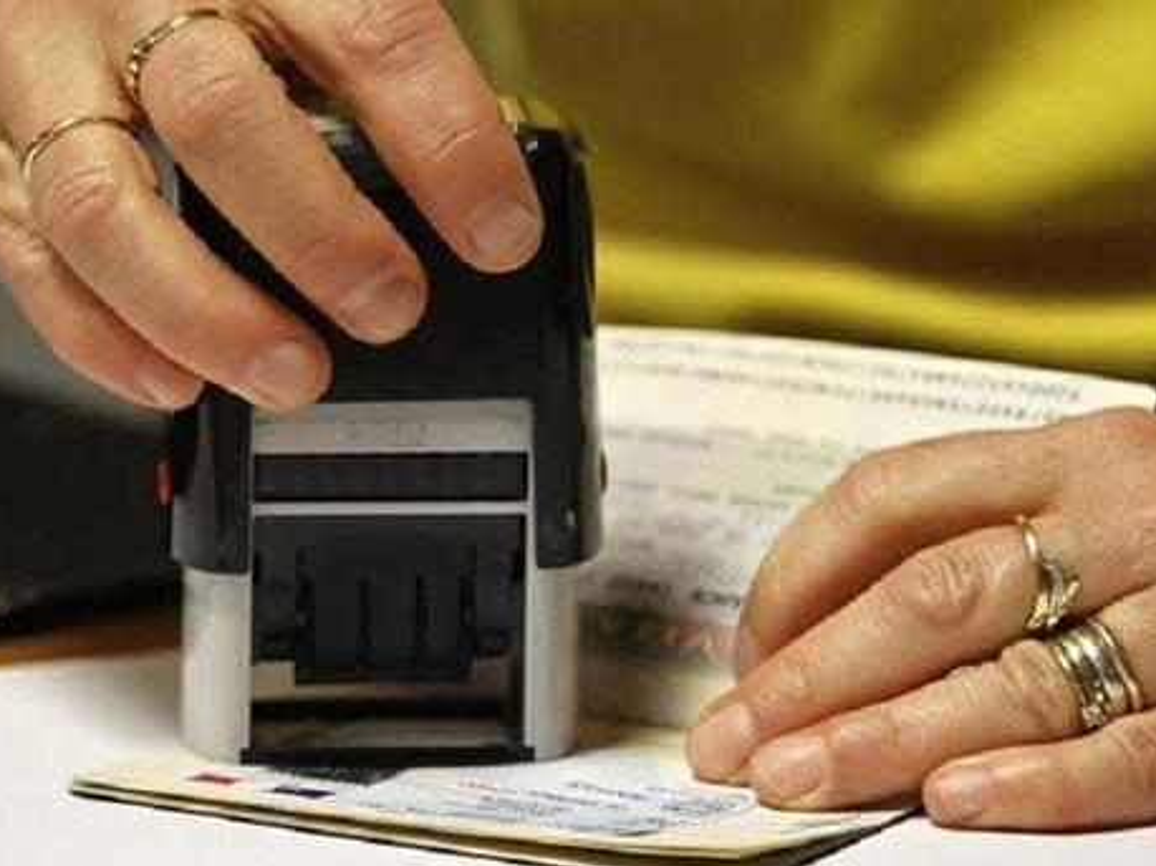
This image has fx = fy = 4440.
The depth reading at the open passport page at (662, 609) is 769 mm.
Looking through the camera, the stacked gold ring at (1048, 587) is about 699 mm away.
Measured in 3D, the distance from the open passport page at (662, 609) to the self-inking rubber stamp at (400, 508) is 72 mm.
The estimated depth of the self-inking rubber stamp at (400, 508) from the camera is 715 mm.
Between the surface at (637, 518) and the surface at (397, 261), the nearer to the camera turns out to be the surface at (397, 261).
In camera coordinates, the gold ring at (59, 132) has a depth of 714 mm.
